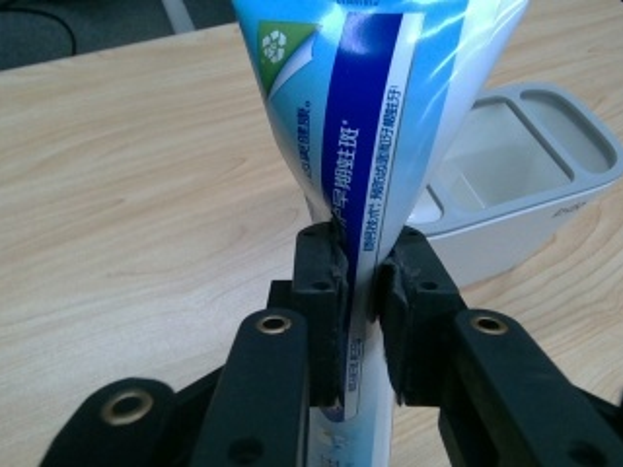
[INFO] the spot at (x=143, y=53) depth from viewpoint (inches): 15.7
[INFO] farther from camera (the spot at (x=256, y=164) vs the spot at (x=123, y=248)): spot at (x=256, y=164)
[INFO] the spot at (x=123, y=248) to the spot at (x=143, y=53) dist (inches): 8.3
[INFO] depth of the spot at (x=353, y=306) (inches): 3.7
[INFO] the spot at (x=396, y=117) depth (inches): 2.9
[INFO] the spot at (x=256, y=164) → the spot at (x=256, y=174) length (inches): 0.4
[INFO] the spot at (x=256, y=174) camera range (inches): 13.3
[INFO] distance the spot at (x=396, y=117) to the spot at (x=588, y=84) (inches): 18.4
